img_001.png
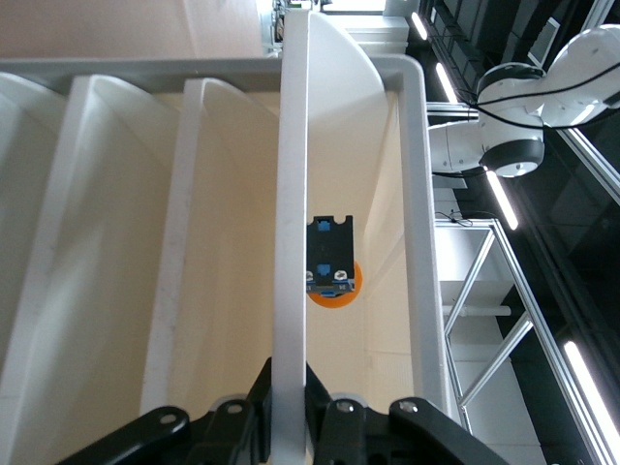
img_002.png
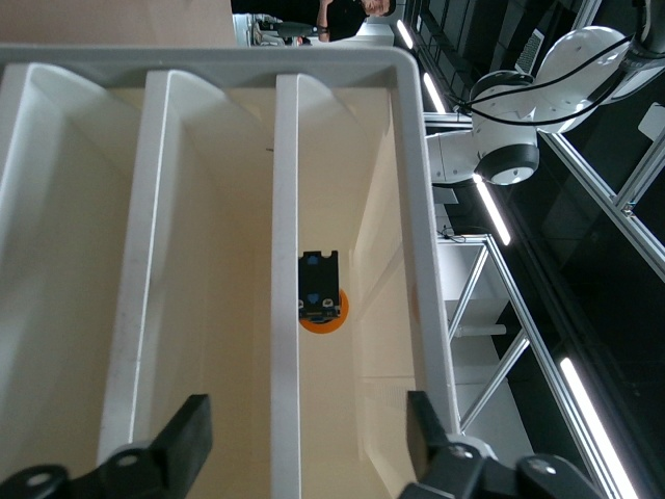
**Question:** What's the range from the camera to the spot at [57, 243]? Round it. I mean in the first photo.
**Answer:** ~8 inches

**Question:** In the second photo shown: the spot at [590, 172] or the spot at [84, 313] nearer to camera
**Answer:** the spot at [84, 313]

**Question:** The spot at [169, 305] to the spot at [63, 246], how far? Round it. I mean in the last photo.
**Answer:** ~3 inches

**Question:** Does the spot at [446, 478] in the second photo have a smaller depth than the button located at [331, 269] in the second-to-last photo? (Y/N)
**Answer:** Y

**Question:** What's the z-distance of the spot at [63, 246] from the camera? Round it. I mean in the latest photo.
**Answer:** ~9 inches

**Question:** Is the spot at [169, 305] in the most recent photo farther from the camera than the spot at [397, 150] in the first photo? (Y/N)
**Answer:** N

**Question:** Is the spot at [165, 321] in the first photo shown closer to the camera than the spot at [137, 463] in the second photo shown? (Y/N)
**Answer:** N

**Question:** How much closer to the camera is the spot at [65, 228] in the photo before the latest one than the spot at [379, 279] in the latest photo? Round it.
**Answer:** 4 inches

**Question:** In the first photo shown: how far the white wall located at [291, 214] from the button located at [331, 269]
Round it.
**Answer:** ~2 inches

